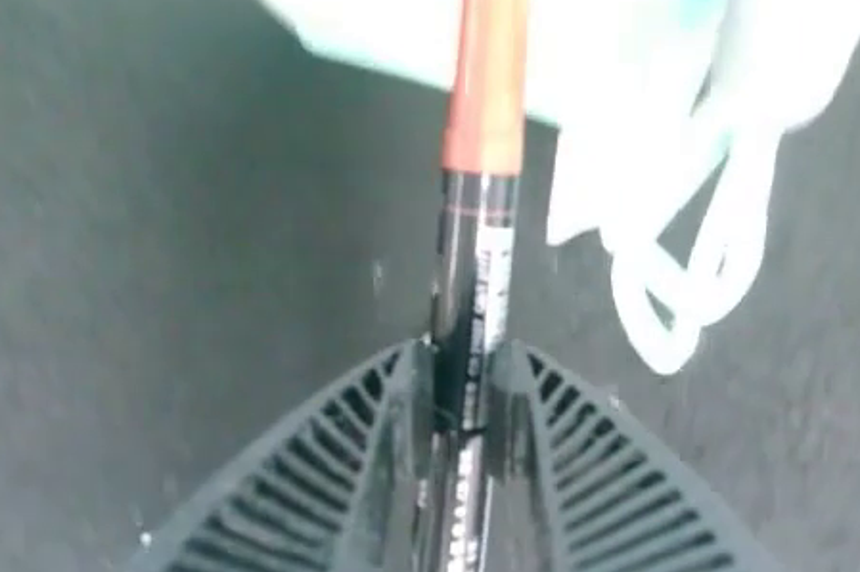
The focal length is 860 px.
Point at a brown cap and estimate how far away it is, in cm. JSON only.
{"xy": [485, 127], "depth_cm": 14.0}
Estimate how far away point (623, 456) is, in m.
0.109
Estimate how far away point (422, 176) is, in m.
0.275
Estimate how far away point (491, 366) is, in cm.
14.4
